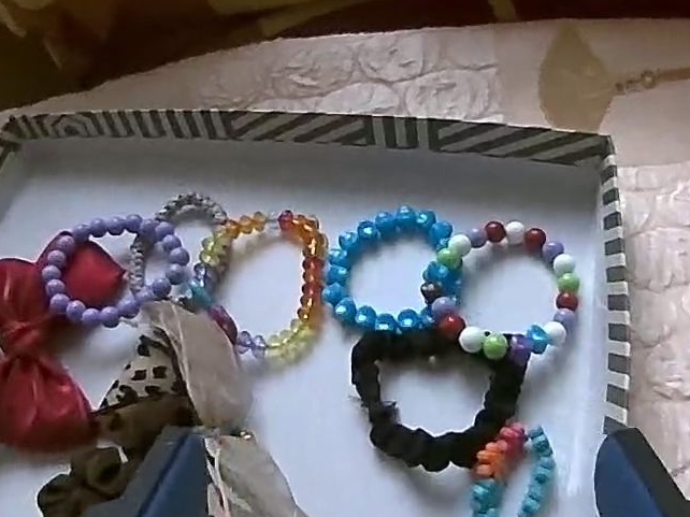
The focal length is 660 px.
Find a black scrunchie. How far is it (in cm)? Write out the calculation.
Position in the image: (423, 448)
Opposite edges: (351, 374), (502, 426)
Size in pixels = sqrt((502 - 351)^2 + (426 - 374)^2) = 160 px
Actual size: about 5.9 cm
Distance from the camera = focal length * actual size / size in pixels = 660 * 5.9 / 160 = 24.3 cm
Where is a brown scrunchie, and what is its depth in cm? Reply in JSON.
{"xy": [148, 396], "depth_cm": 24.0}
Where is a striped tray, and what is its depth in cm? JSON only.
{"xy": [47, 172], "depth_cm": 34.2}
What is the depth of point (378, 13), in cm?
35.1
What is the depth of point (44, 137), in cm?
33.6
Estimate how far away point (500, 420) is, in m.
0.232
